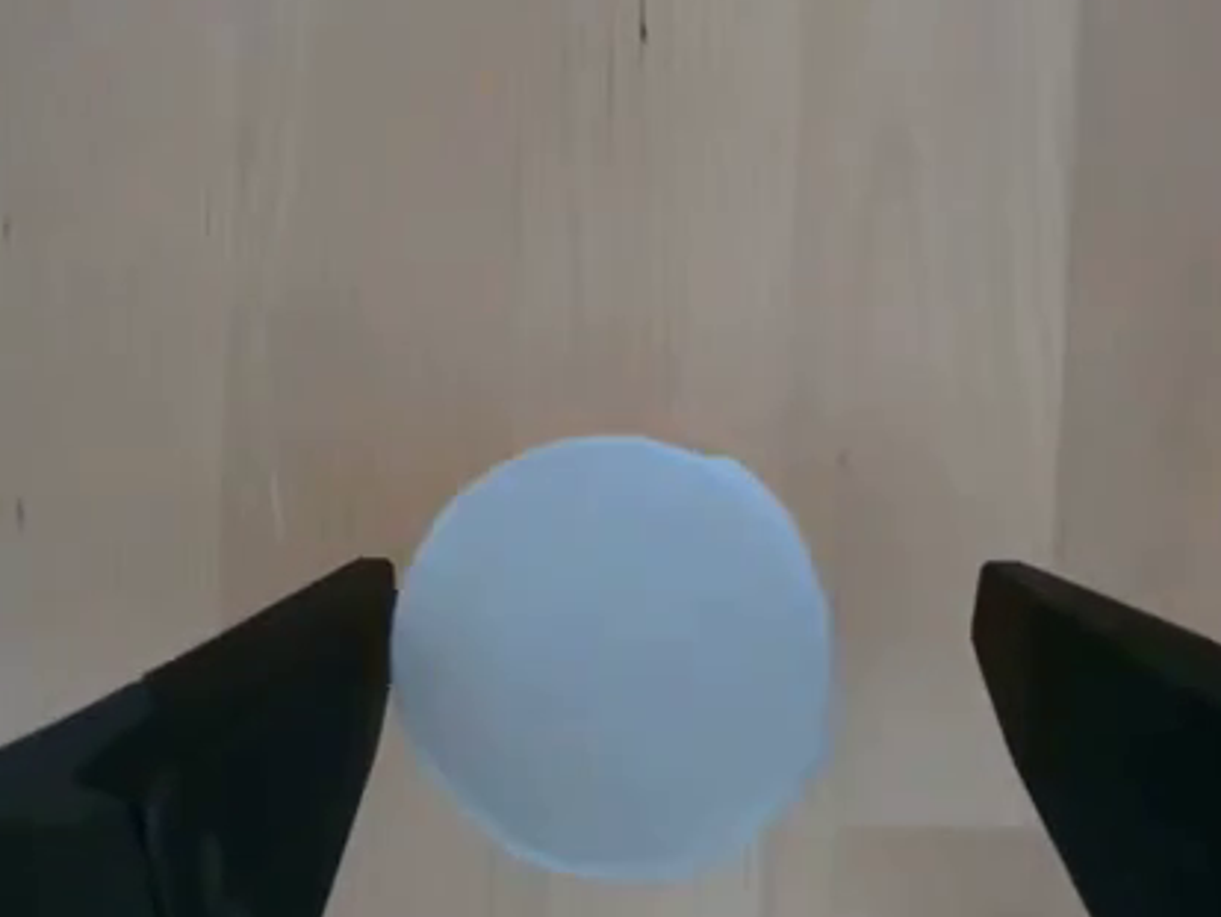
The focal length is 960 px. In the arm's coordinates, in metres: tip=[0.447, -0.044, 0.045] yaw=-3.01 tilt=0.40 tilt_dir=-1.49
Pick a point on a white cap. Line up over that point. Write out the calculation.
White cap: pixel (614, 688)
Where the gripper would land: (691, 620)
Error right in the image ≈ -0.009 m
Error up in the image ≈ -0.005 m
Image right, in the arm's axes = (cos(yaw), sin(yaw)) = (cos(-3.01), sin(-3.01)) = (-0.991, -0.131)
Image up, in the arm's axes = (-sin(yaw), cos(yaw)) = (0.131, -0.991)
Move = error right × image right + error up × image up = -0.009 × (-0.991, -0.131) + (-0.005) × (0.131, -0.991) = (0.008, 0.006) m
Goal = tip + move = (0.447, -0.044) + (0.008, 0.006) = (0.455, -0.038) m
Distance to move = √(0.008² + 0.006²) = 0.010 m
Lined up before moving (within 0.02 m)? 0.010 < 0.02, so yes
